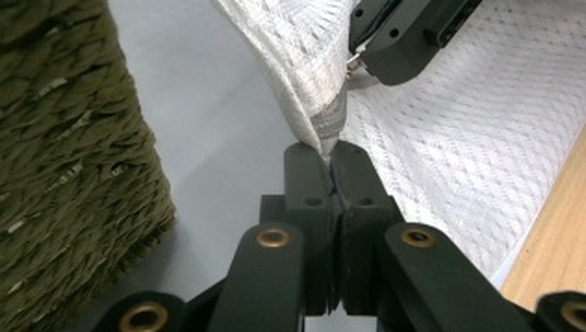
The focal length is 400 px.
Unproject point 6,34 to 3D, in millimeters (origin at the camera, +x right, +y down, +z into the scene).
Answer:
(-33, -15, 44)

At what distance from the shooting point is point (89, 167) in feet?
0.249

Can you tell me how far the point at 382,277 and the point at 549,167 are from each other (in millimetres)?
140

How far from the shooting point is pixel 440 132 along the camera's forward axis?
0.569 ft

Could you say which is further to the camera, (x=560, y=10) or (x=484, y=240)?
(x=560, y=10)

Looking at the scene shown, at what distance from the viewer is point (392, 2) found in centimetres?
12.9

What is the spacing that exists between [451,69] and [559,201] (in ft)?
0.259

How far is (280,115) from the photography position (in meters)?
0.165

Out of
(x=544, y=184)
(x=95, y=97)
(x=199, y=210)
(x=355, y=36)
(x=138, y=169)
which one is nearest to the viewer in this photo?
(x=95, y=97)

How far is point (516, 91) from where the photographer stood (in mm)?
194

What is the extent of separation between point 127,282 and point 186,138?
0.056 meters

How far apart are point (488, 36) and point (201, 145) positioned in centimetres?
15.6

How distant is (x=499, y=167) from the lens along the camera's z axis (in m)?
0.171

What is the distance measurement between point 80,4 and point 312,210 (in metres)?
0.051

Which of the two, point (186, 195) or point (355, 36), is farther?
point (186, 195)

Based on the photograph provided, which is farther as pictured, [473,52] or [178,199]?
[473,52]

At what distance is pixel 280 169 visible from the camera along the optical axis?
15.4 centimetres

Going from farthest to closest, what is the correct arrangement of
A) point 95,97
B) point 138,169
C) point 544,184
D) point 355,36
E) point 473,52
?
point 473,52 > point 544,184 > point 355,36 > point 138,169 > point 95,97

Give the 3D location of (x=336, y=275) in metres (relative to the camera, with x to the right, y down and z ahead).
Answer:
(0.009, 0.022, 0.084)

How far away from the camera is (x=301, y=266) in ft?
0.211

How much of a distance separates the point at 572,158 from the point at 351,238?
181 millimetres

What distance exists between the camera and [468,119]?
0.589 feet

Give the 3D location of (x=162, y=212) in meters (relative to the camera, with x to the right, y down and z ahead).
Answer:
(-0.037, 0.013, 0.114)
